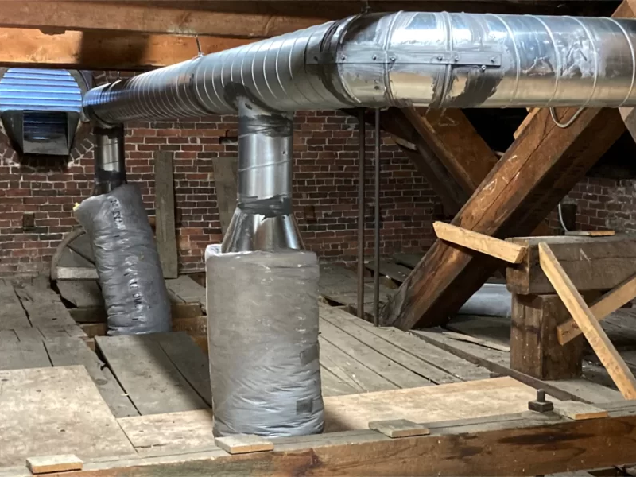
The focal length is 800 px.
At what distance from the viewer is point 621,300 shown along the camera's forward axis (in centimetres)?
348

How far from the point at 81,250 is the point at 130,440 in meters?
3.73

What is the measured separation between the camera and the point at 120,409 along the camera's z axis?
3377mm

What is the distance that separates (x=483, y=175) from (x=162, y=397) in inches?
90.3

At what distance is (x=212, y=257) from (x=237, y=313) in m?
0.21

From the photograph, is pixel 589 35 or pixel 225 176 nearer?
pixel 589 35

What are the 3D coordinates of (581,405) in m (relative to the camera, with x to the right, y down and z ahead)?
(0.93, 0.59, 2.83)

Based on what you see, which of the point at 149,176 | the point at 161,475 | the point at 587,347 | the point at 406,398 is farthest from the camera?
the point at 149,176

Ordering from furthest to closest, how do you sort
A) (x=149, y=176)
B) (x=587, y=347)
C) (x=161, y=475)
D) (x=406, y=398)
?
(x=149, y=176)
(x=587, y=347)
(x=406, y=398)
(x=161, y=475)

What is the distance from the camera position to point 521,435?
2.66 m

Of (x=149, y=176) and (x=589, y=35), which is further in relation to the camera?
(x=149, y=176)

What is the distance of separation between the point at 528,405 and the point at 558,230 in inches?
151

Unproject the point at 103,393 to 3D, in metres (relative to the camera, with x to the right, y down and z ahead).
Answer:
(-0.97, 0.70, 3.63)

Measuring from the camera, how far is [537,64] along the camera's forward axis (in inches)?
90.5

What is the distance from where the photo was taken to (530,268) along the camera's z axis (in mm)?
3487

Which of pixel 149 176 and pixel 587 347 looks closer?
pixel 587 347

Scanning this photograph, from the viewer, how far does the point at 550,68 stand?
2.32 meters

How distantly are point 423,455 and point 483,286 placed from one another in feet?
9.09

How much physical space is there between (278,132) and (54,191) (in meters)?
4.40

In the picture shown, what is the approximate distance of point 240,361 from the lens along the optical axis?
8.48 feet

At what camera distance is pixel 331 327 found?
4840 millimetres

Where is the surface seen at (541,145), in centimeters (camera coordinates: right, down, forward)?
(103, -43, 369)

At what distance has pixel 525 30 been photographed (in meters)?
2.33
